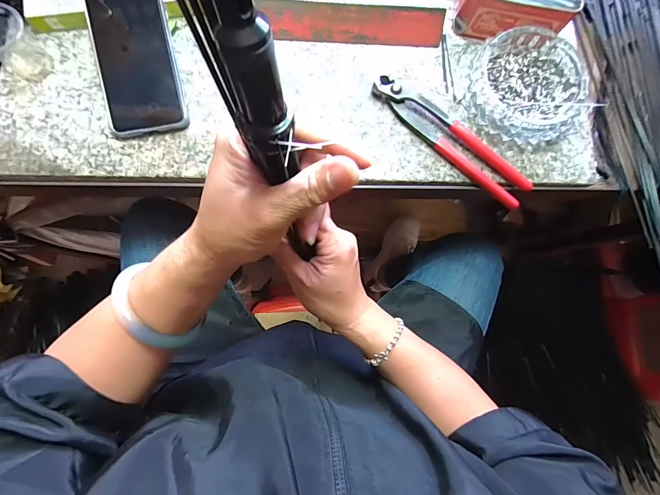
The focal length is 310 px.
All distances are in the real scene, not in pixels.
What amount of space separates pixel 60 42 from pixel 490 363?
1.208 metres

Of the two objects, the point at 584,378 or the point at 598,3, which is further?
the point at 584,378

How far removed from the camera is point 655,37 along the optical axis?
395mm

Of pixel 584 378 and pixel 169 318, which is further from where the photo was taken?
pixel 584 378

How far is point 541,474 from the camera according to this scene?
0.247 meters

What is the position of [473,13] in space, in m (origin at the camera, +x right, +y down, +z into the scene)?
(0.156, -0.255, 0.341)

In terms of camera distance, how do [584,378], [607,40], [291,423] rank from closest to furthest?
[291,423] < [607,40] < [584,378]

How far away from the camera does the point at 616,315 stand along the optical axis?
95.9 cm

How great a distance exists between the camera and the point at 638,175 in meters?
0.357

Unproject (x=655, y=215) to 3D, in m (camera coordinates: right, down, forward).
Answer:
(0.360, -0.036, 0.346)

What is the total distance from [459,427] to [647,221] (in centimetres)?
30.8

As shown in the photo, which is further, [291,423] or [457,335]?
[457,335]

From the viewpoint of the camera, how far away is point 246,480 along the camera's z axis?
0.170 m

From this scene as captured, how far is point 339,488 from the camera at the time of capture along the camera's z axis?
0.191m

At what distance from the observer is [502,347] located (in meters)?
1.007

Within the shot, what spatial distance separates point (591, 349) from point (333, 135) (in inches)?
42.95

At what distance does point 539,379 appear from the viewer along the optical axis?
0.936 m

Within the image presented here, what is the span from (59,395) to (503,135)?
0.447m

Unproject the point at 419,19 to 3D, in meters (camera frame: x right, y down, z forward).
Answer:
(0.099, -0.251, 0.345)

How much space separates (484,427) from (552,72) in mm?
377

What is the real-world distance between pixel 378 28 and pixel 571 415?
114.5 cm

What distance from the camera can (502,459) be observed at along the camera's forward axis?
0.259 m

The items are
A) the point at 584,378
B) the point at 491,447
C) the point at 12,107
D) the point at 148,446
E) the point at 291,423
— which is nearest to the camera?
the point at 148,446
